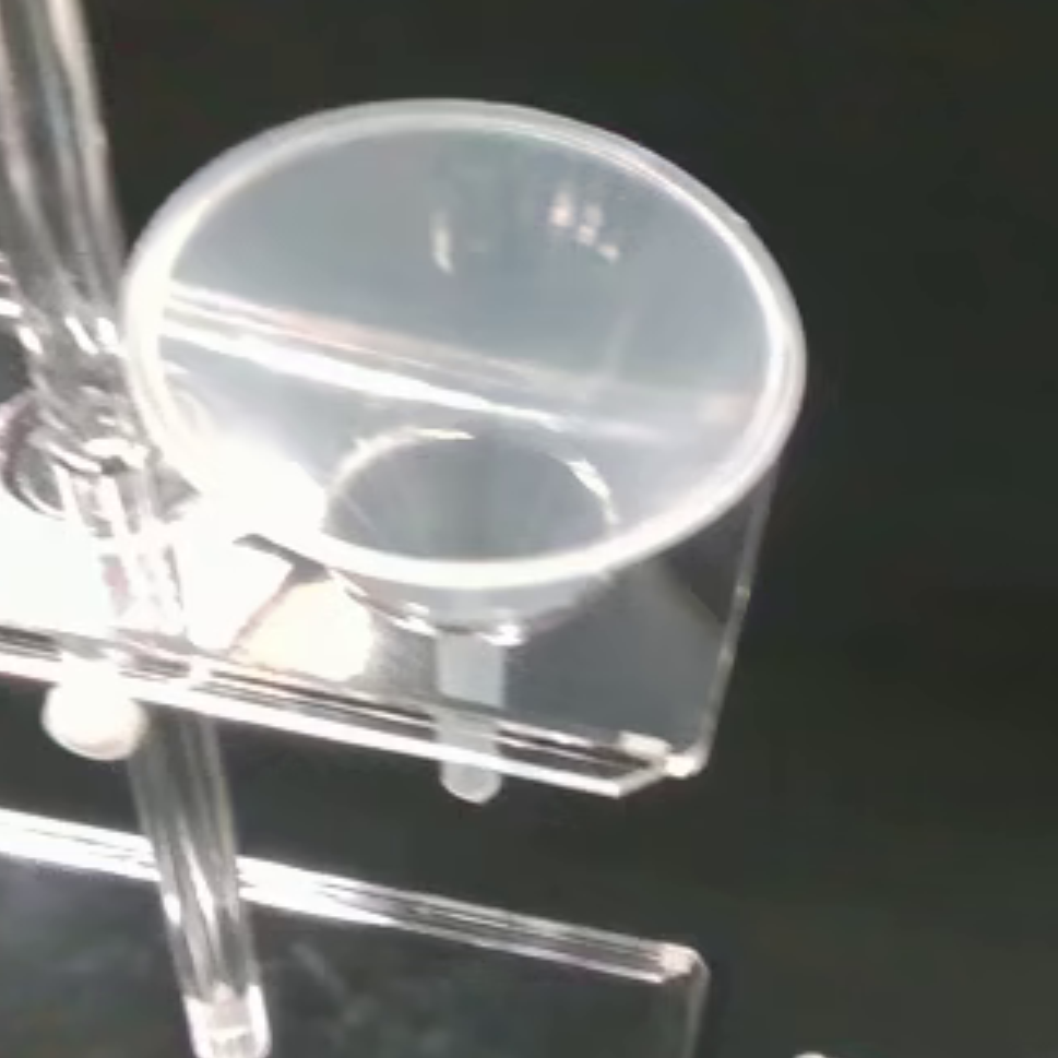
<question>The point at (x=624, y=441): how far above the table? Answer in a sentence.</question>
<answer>It's 20.1 centimetres up.</answer>
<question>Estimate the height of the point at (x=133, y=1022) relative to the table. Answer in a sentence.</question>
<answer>It's 0.0 centimetres up.</answer>
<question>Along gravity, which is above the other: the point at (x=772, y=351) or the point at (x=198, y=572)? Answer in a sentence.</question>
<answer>It's the point at (x=772, y=351).</answer>
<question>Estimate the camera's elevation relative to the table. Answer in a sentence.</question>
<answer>It's 40.6 centimetres up.</answer>
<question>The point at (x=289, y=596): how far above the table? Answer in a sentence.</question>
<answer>Its height is 18.1 centimetres.</answer>
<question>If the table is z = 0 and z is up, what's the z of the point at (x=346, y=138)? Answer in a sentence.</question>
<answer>Its height is 22.4 centimetres.</answer>
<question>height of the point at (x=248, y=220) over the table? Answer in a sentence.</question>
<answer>Its height is 21.9 centimetres.</answer>
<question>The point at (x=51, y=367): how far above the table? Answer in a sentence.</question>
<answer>Its height is 19.5 centimetres.</answer>
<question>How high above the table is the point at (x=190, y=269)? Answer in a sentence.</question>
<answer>It's 21.8 centimetres up.</answer>
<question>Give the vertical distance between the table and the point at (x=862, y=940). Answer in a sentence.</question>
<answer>Its height is 0.0 centimetres.</answer>
